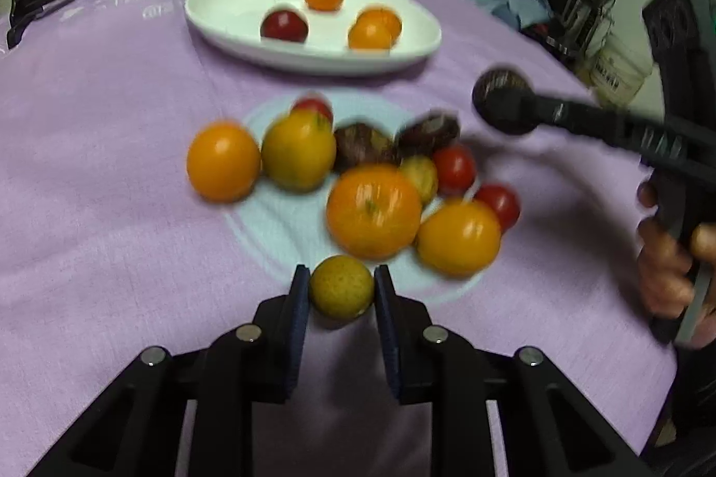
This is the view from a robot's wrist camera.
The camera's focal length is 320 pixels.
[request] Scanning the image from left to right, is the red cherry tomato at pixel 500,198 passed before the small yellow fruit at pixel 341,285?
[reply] no
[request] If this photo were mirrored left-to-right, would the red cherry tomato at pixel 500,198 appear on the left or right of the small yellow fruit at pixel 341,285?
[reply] left
